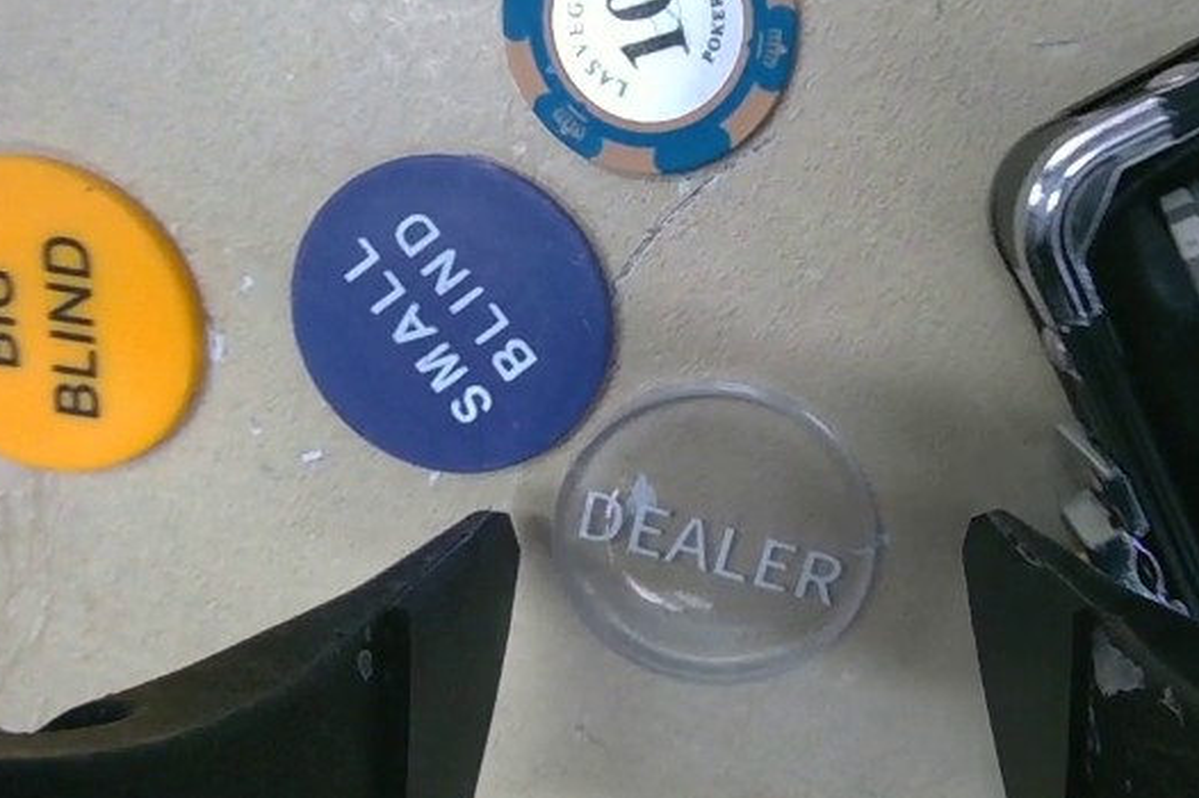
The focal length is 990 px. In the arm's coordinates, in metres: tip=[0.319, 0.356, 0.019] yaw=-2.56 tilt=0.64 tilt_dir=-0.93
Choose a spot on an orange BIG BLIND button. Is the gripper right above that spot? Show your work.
Orange BIG BLIND button: at (37, 292)
Spot straight below the gripper: (742, 513)
Gap right in the picture ≈ -0.105 m
Gap up in the picture ≈ 0.035 m
Picture right, in the arm's axes = (cos(yaw), sin(yaw)) = (cos(-2.56), sin(-2.56)) = (-0.836, -0.549)
Picture up, in the arm's axes = (-sin(yaw), cos(yaw)) = (0.549, -0.836)
Move = gap right × picture right + gap up × picture up = -0.105 × (-0.836, -0.549) + 0.035 × (0.549, -0.836) = (0.107, 0.028) m
Target = tip + move = (0.319, 0.356) + (0.107, 0.028) = (0.426, 0.384) m
Distance to move = √(0.107² + 0.028²) = 0.111 m
Lined up (within 0.02 m)? 0.111 ≥ 0.02, so no
